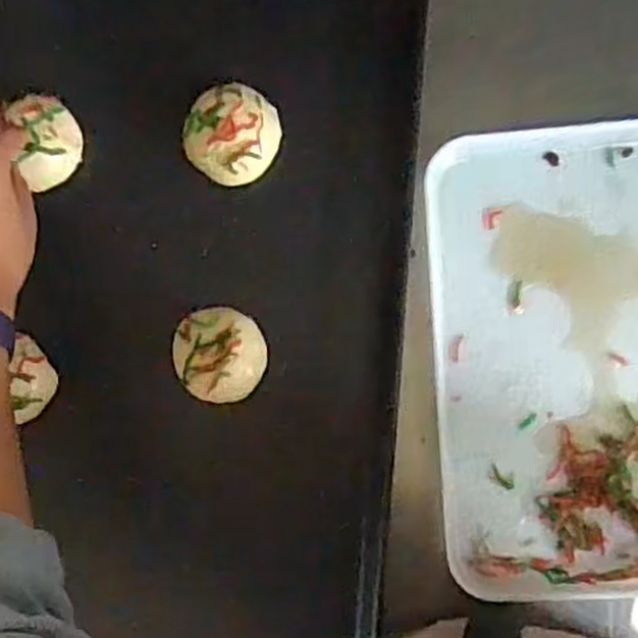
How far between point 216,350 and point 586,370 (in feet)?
0.854

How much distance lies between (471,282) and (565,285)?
65 millimetres

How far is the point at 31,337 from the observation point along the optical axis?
0.567 metres

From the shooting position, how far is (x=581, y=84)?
0.625 m

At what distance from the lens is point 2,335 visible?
45.3cm

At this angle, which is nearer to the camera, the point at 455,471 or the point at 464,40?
the point at 455,471

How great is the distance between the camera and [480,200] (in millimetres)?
588

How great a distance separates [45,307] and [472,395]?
32.0 centimetres

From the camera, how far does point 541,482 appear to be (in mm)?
572

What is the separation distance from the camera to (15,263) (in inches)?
19.28

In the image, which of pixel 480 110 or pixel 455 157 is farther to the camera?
pixel 480 110

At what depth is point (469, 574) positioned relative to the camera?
556mm

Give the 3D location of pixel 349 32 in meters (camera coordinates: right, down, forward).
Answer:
(0.019, -0.201, 0.591)

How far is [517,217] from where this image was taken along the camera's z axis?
1.939 ft

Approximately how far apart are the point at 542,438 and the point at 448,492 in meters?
0.077

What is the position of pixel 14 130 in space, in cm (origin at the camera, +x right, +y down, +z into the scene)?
(-21.7, -13.3, 56.1)

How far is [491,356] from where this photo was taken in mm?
581

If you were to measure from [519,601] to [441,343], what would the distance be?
189 millimetres

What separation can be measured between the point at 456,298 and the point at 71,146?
301mm

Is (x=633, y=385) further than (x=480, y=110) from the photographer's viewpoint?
No

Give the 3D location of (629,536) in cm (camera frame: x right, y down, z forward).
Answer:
(21.4, 15.2, 56.4)
